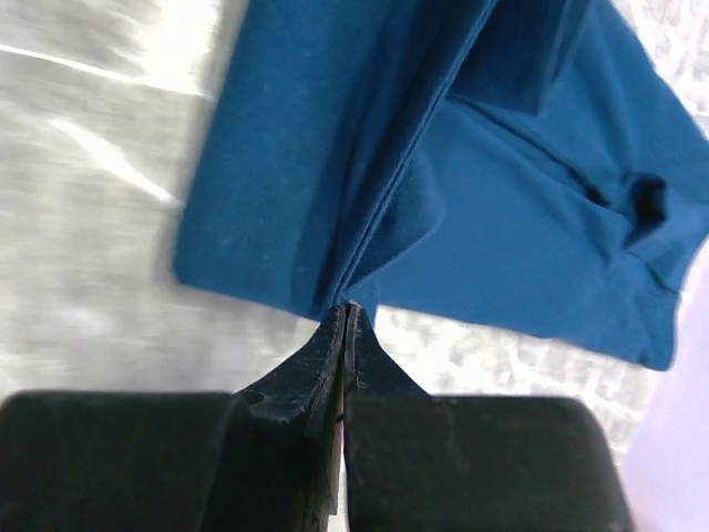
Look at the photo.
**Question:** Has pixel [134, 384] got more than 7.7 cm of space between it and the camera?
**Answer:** yes

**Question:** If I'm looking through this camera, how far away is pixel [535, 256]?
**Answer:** The photo places pixel [535, 256] at a depth of 27.9 cm.

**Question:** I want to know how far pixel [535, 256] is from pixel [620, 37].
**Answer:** The segment joining pixel [535, 256] and pixel [620, 37] has a length of 13.8 cm.

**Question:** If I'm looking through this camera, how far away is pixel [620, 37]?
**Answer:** The distance from the camera to pixel [620, 37] is 25.5 cm.

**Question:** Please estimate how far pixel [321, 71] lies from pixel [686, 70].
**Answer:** The estimated distance from pixel [686, 70] to pixel [321, 71] is 33.2 cm.

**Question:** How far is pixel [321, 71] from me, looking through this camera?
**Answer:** Looking through the camera, pixel [321, 71] is about 16.5 cm away.

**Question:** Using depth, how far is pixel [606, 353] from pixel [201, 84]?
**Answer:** The 3D distance between pixel [606, 353] and pixel [201, 84] comes to 37.8 cm.

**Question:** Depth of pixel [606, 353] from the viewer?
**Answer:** In this image, the depth of pixel [606, 353] is roughly 37.7 cm.

